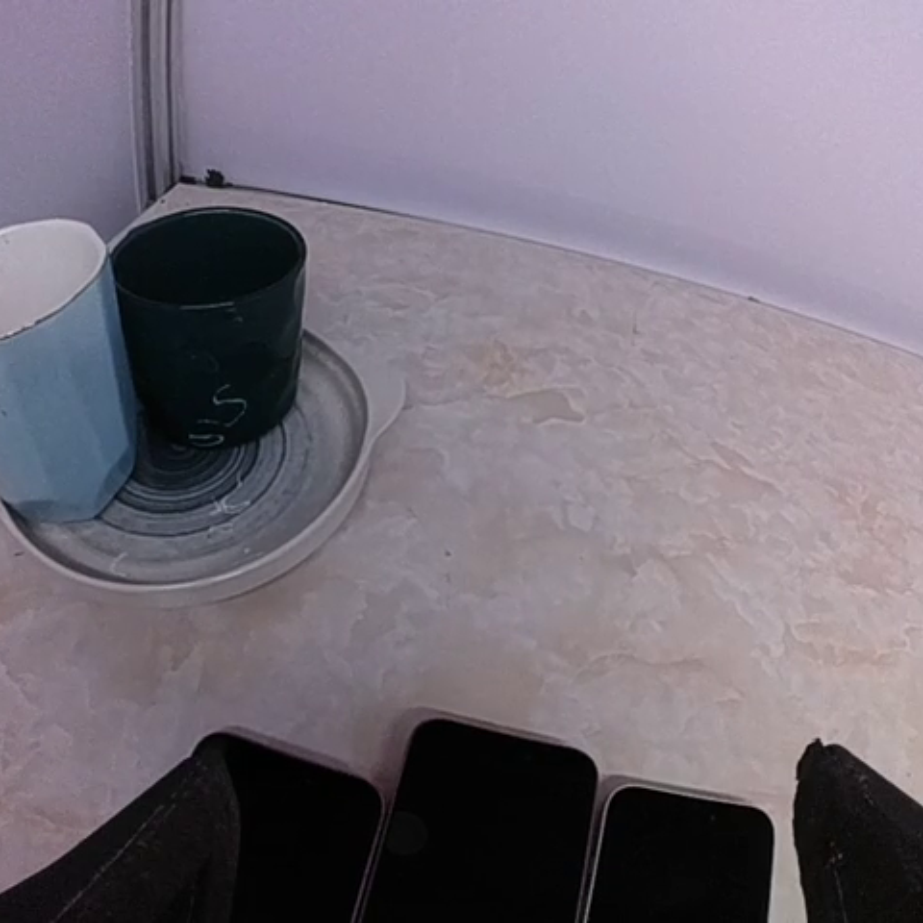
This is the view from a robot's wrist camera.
- How much farther forward along the approach axis is the black mug seen at (208, 277) than the fingertips? Roughly is fine.
- 25 centimetres ahead.
- Tell the distance of the fingers tips to the grey-blue cup seen at (43, 422). Roughly is fine.
- Roughly 21 centimetres.
- What's the planar correction from the current tool axis to the black mug seen at (208, 277)? Roughly is fine.
- You'd go 15 centimetres to the left and 3 centimetres up.
- how far r the fingers from the plate seen at (204, 523)
Roughly is fine.
- It's 22 centimetres.
